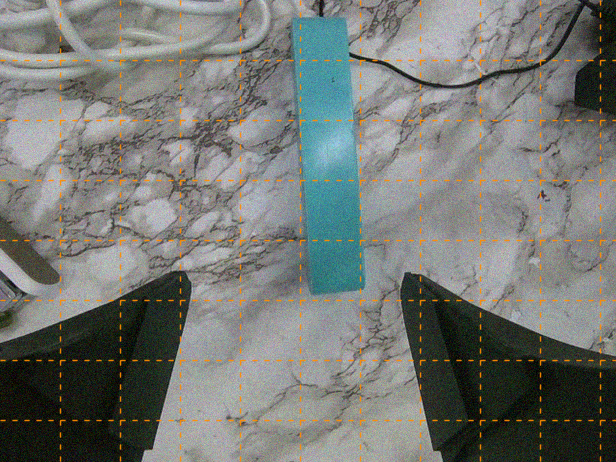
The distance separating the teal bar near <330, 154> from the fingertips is nine centimetres.
